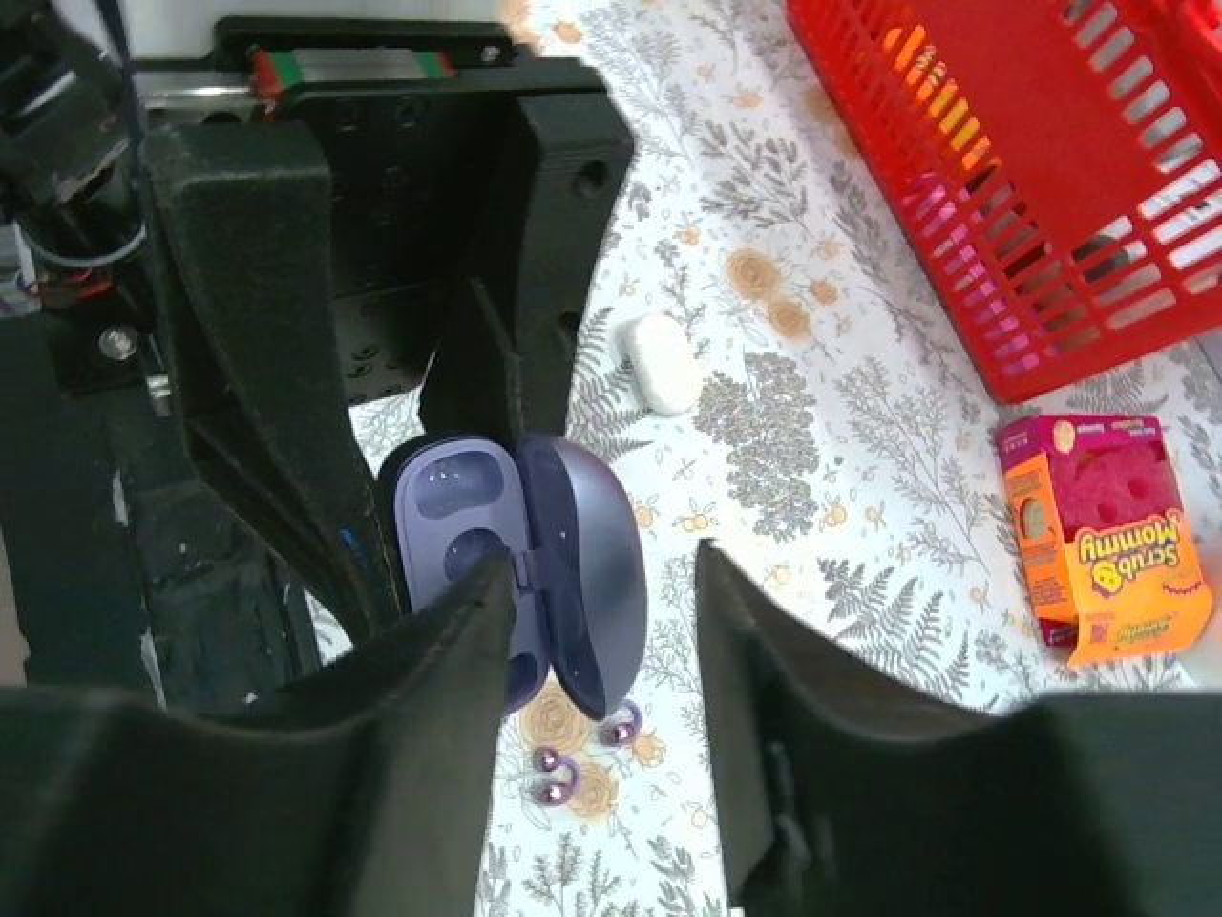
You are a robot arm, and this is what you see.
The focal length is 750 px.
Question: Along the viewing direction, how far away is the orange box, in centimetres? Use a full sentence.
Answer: The orange box lies at roughly 47.5 centimetres from the camera.

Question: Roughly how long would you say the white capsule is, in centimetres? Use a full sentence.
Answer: The longest side of the white capsule is approximately 6.6 centimetres.

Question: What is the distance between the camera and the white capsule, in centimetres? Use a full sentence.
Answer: From the lens, the white capsule is about 46.7 centimetres away.

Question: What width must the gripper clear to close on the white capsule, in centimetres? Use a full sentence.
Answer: Side to side, the width of the white capsule is about 3.8 centimetres.

